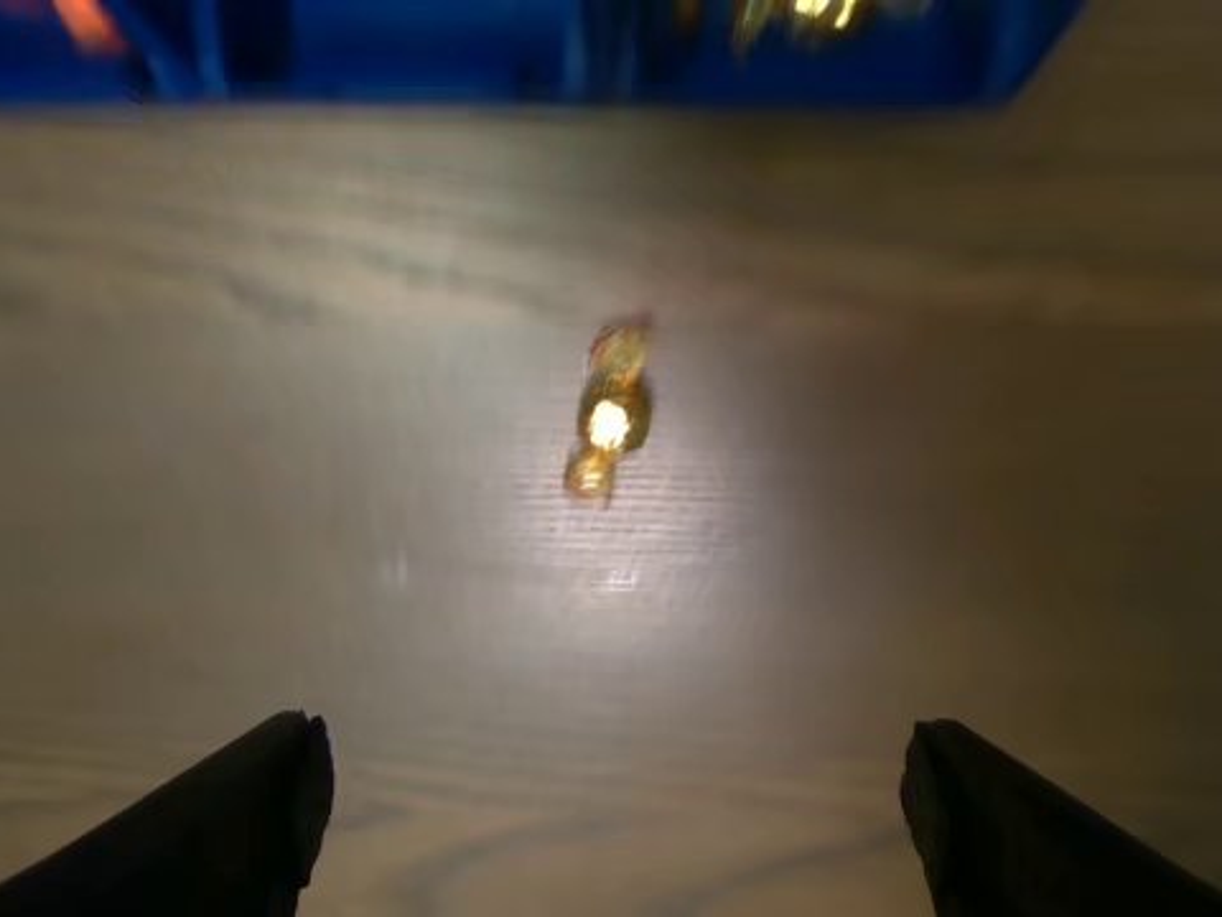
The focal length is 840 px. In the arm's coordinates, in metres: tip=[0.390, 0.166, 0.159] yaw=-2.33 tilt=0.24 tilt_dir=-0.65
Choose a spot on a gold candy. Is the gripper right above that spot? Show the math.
Gold candy: at (609, 439)
Spot straight below the gripper: (649, 425)
Error right in the image ≈ -0.012 m
Error up in the image ≈ -0.005 m
Image right, in the arm's axes = (cos(yaw), sin(yaw)) = (cos(-2.33), sin(-2.33)) = (-0.688, -0.725)
Image up, in the arm's axes = (-sin(yaw), cos(yaw)) = (0.725, -0.688)
Move = error right × image right + error up × image up = -0.012 × (-0.688, -0.725) + (-0.005) × (0.725, -0.688) = (0.005, 0.012) m
Goal = tip + move = (0.390, 0.166) + (0.005, 0.012) = (0.395, 0.178) m
Distance to move = √(0.005² + 0.012²) = 0.013 m
Lined up (within 0.02 m)? 0.013 < 0.02, so yes
